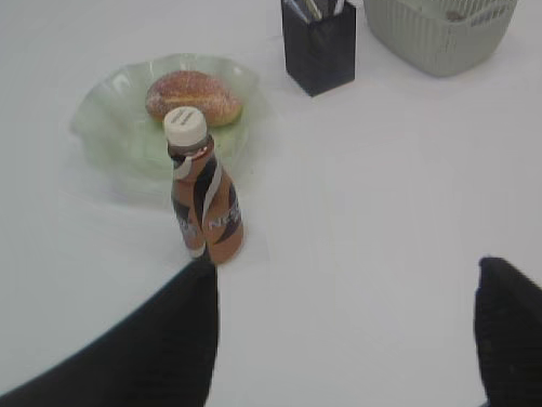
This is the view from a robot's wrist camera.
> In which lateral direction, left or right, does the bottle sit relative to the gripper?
Left
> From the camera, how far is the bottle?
460 mm
